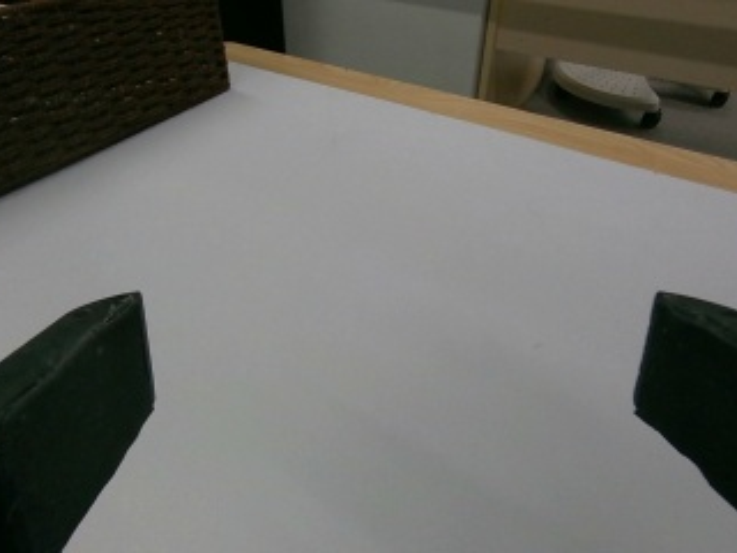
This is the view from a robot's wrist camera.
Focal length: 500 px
Query: Find the distance between the white table located at (x=378, y=256) and the camera.
A. 19.7 cm B. 32.9 cm C. 55.0 cm D. 11.8 cm
Result: B
Query: Say the depth of the spot at pixel (x=457, y=381).
A. 46.3 cm B. 25.7 cm
Result: B
Query: Am I right that the spot at pixel (x=33, y=162) is closer to the camera than the spot at pixel (x=521, y=360), or not?
A. Yes B. No
Result: B
Query: How far off is the spot at pixel (x=487, y=134) from whoever took this picture?
A. 13.6 cm B. 45.1 cm C. 24.8 cm D. 7.4 cm
Result: B
Query: camera to the spot at pixel (x=567, y=56) distance pls
A. 137.6 cm B. 62.8 cm C. 93.0 cm
Result: A
